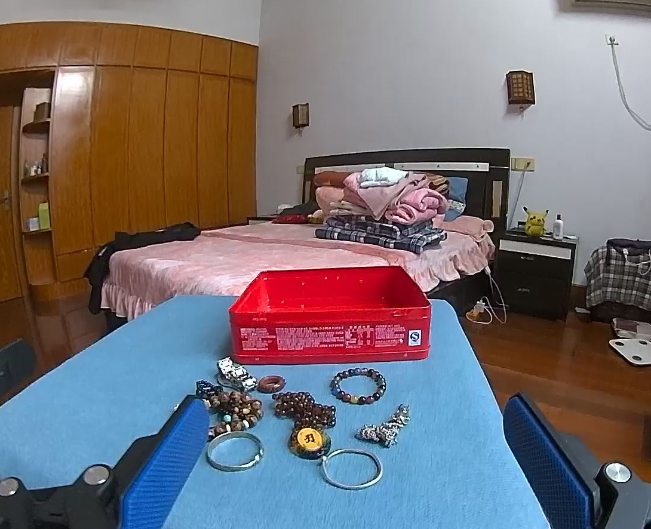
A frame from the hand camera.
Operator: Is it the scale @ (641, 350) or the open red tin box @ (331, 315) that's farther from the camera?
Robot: scale
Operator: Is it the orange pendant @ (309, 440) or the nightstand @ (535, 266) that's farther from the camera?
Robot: nightstand
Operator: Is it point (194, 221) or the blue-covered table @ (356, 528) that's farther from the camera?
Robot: point (194, 221)
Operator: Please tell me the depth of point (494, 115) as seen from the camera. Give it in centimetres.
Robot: 226.5
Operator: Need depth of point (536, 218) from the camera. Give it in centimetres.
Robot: 189.0
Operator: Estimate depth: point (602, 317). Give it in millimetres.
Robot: 1726
